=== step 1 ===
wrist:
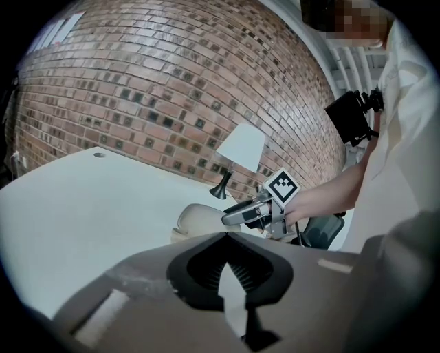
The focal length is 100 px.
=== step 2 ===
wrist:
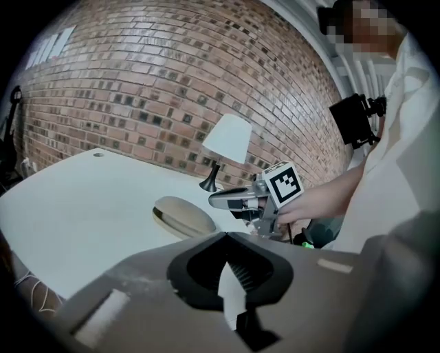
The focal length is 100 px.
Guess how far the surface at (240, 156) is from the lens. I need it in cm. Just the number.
45.2
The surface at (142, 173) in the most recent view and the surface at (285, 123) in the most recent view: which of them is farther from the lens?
surface at (285, 123) in the most recent view
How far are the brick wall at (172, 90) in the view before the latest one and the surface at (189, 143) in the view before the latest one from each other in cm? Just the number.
27.3
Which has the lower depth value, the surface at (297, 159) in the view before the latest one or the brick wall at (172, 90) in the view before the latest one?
brick wall at (172, 90) in the view before the latest one
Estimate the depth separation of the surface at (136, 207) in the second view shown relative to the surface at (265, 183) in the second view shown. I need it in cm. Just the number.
6.7
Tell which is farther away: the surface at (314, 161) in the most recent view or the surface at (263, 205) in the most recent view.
surface at (314, 161) in the most recent view
